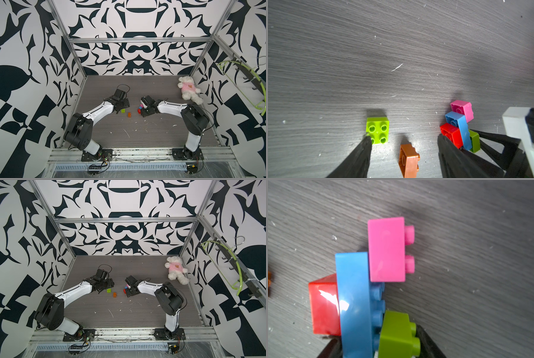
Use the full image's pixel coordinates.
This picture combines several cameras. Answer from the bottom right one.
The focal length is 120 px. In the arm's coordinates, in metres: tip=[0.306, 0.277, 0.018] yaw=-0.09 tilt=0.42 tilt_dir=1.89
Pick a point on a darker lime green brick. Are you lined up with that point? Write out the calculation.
Darker lime green brick: pixel (396, 339)
Where the gripper would land: (386, 330)
Gap right in the image ≈ 0.011 m
Gap up in the image ≈ 0.015 m (measured in the arm's xy plane; from this camera angle, the point appears below the landing spot)
Image right, in the arm's axes = (cos(yaw), sin(yaw)) = (cos(-0.09), sin(-0.09)) = (0.996, -0.090)
Image up, in the arm's axes = (-sin(yaw), cos(yaw)) = (0.090, 0.996)
Move = gap right · image right + gap up · image up = 0.011 · (0.996, -0.090) + 0.015 · (0.090, 0.996) = (0.012, 0.014) m
New position = tip + move = (0.306, 0.277) + (0.012, 0.014) = (0.318, 0.291) m
Length of the move = √(0.012² + 0.014²) = 0.018 m
Lined up (within 0.02 m)? 0.018 < 0.02, so yes
